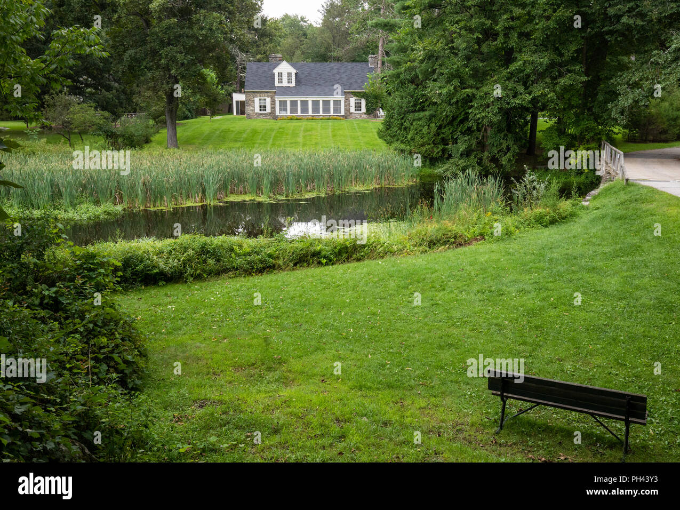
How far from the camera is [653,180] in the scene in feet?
60.3

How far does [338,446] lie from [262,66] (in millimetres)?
51047

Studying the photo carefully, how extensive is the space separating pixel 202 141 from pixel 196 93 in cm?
468

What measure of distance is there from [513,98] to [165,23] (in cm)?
1927

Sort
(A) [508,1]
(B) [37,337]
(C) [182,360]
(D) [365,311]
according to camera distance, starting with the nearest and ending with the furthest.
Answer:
(B) [37,337]
(C) [182,360]
(D) [365,311]
(A) [508,1]

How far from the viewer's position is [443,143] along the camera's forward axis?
31.1 meters

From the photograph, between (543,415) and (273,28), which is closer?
(543,415)

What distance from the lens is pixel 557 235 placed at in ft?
43.9

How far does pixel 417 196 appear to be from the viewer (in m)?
23.3

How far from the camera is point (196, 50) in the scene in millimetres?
31597

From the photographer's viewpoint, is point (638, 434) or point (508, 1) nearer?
point (638, 434)

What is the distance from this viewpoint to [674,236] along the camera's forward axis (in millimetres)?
11924

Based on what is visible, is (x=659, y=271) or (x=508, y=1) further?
(x=508, y=1)

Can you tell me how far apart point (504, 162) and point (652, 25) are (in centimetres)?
816

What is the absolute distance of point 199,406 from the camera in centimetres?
610

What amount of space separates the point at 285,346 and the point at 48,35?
38.1 metres

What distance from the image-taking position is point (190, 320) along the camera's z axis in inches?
356

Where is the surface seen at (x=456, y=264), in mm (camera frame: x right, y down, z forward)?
(2512, 213, 11766)

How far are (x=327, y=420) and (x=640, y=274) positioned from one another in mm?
7355

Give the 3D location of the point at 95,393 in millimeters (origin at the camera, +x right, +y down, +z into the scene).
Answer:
(-2023, 1147, 4501)

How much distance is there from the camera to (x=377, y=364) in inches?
292

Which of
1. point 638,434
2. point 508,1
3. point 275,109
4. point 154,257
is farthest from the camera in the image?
point 275,109

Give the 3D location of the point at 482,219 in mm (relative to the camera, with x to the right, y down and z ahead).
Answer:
(3961, -982, 15092)
